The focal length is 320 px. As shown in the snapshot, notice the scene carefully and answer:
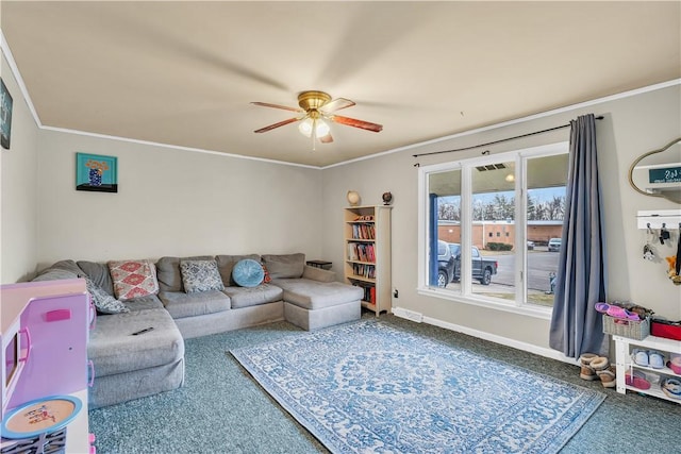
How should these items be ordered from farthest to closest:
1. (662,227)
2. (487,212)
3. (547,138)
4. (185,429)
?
1. (487,212)
2. (547,138)
3. (662,227)
4. (185,429)

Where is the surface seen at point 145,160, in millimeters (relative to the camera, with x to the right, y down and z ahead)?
(-2555, -877, 4250)

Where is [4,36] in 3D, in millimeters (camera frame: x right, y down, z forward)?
(-1954, -1109, 1891)

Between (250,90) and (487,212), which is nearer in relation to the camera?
(250,90)

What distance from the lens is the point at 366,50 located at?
6.64 ft

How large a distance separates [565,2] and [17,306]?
266cm

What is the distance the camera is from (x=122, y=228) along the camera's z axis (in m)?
4.11

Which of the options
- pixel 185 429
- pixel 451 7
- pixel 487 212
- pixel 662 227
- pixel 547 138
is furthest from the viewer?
pixel 487 212

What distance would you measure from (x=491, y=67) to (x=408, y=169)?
227 cm

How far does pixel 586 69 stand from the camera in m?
2.29

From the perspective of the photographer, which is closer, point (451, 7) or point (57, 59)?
point (451, 7)

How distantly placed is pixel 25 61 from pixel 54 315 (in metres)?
1.93

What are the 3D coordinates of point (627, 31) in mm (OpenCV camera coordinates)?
(1617, -1104, 1831)

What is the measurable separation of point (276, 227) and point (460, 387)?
3758 millimetres

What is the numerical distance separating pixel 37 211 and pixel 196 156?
1.86 meters

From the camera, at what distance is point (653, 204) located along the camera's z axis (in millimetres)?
2576

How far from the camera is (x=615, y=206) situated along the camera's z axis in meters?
2.75

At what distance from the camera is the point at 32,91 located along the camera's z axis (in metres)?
2.67

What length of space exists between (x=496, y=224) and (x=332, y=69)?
101 inches

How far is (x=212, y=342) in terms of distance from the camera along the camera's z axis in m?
3.53

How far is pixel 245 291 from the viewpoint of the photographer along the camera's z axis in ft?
13.7

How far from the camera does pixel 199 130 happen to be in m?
3.73
